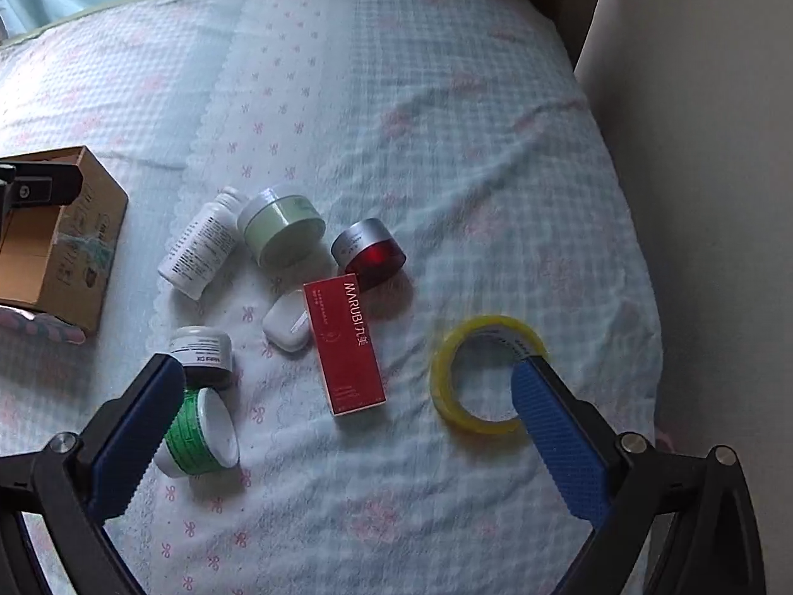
Operator: To stop the yellow tape roll from being pushed sideways into the green-labelled jar, which side of the yellow tape roll should a stopper go on, left or right, as the camera sees it?
Robot: left
Operator: Would moving the yellow tape roll a bit to the left, as the camera sees it, bring it sideways closer to the green-labelled jar?
Robot: yes
